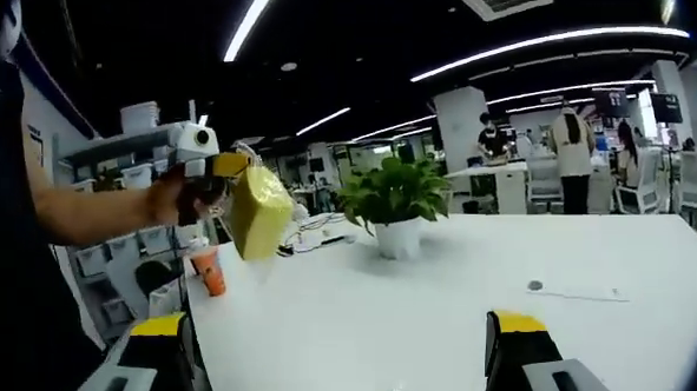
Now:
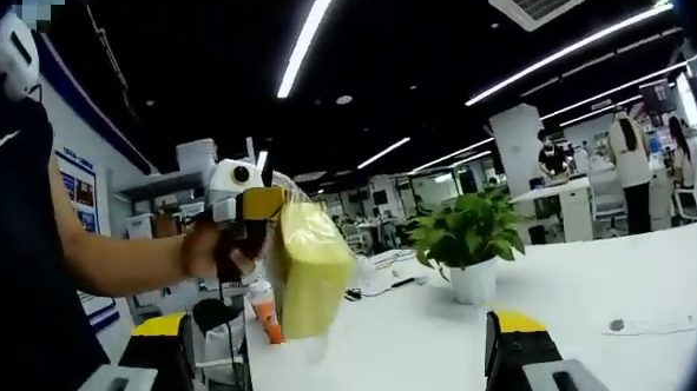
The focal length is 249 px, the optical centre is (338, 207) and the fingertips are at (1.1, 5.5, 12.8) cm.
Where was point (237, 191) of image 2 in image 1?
[203, 152]
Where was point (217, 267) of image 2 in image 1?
[179, 213]
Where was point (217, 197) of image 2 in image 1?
[187, 156]
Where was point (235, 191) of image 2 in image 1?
[200, 152]
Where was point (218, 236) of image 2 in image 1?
[181, 188]
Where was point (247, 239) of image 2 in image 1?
[210, 190]
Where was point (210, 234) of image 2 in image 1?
[176, 187]
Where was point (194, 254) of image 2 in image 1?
[160, 204]
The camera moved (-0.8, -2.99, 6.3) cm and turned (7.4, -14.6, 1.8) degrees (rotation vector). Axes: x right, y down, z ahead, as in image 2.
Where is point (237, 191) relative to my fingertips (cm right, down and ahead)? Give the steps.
Match in image 1: (203, 152)
Lens distortion: too large to triangulate
Estimated depth ≈ 29.2 cm
Right of the camera ≈ -12.6 cm
Down from the camera ≈ -2.0 cm
From the fingertips = (right, down, depth) - fingertips = (-12.6, -2.0, 29.2) - (1.1, 5.5, 12.8) = (-13.7, -7.5, 16.4) cm
Between the fingers? no
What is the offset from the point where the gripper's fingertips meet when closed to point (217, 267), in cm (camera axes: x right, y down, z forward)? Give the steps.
Match in image 1: (179, 213)
Lens distortion: too large to triangulate
Estimated depth ≈ 28.4 cm
Right of the camera ≈ -15.5 cm
Down from the camera ≈ 7.7 cm
From the fingertips = (right, down, depth) - fingertips = (-15.5, 7.7, 28.4) - (1.1, 5.5, 12.8) = (-16.6, 2.2, 15.6) cm
Between the fingers? no
